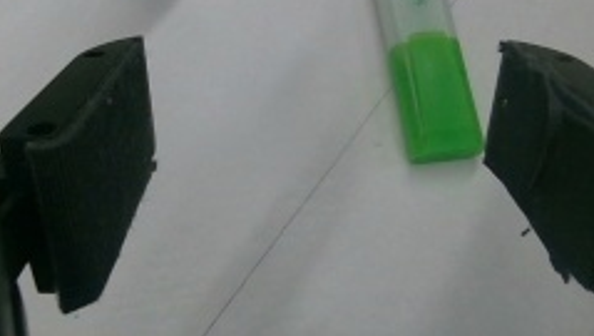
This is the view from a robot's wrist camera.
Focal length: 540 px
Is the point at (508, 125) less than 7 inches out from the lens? Yes.
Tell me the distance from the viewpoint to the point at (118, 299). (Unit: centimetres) Approximately 16.6 centimetres.
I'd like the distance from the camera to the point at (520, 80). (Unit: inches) Approximately 3.9 inches.
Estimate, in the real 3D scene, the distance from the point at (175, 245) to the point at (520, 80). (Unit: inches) Approximately 4.5 inches.
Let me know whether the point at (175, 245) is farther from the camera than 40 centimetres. No.
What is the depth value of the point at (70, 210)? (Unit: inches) Approximately 3.1 inches.
